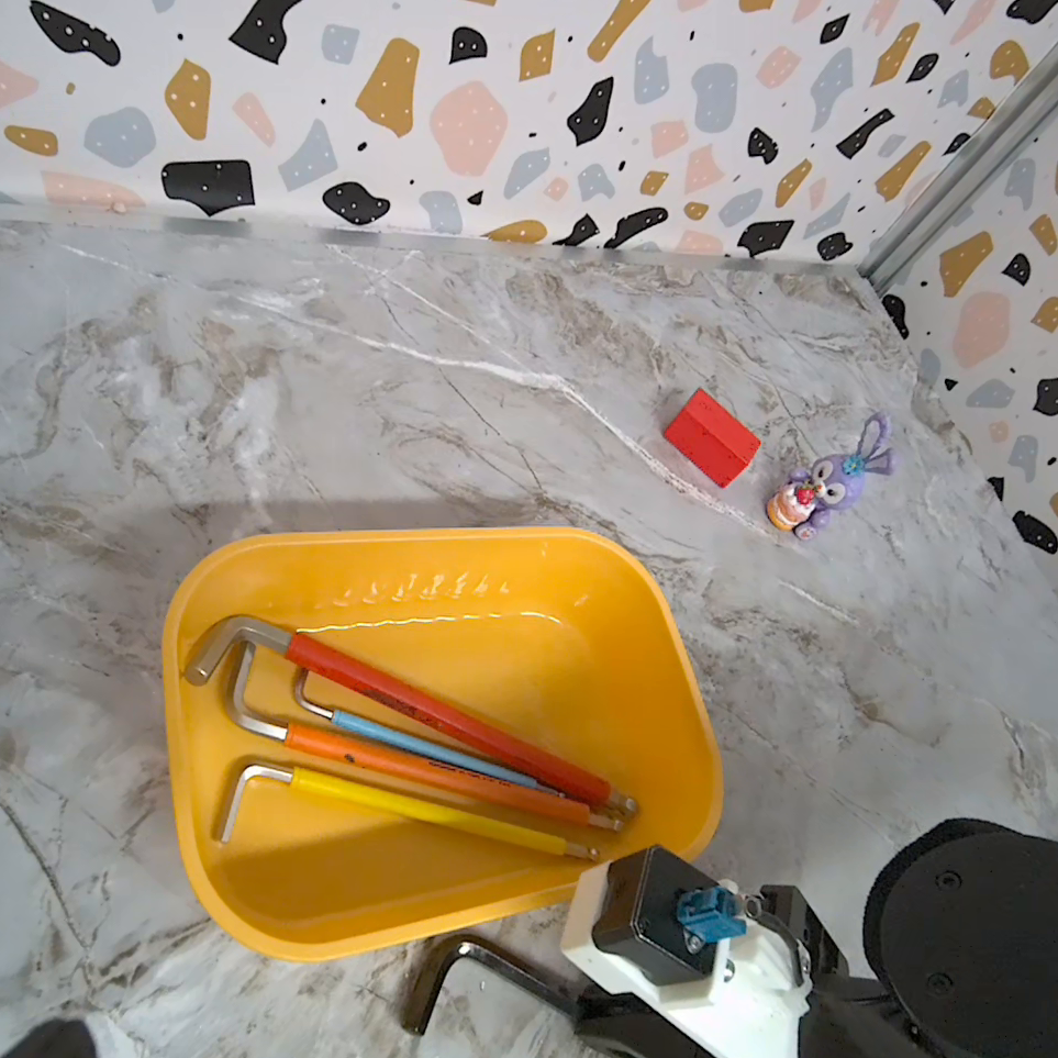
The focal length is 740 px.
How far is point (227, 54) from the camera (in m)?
0.414
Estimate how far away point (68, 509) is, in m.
0.358
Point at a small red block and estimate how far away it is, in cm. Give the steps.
Pixel: (704, 432)
Endpoints: (681, 411), (746, 468)
Span in the image = √((746 − 681)² + (468 − 411)²) = 86 px
Actual span ≈ 5.7 cm
Depth = focal length × actual span / span in the image = 740 × 5.7 / 86 = 49.0 cm
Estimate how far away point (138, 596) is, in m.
0.352
